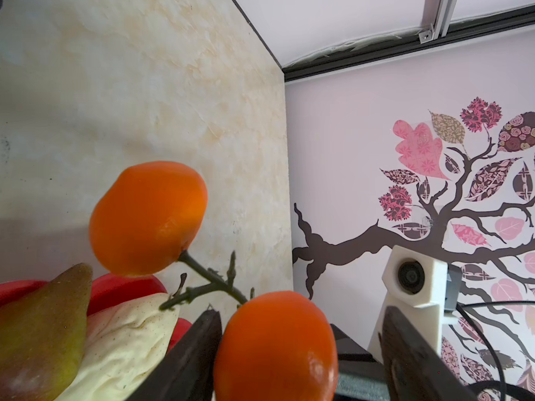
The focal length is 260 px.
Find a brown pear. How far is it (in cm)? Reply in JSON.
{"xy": [12, 365], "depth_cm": 11.9}
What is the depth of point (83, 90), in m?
0.23
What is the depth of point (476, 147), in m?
0.62
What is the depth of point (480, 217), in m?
0.60
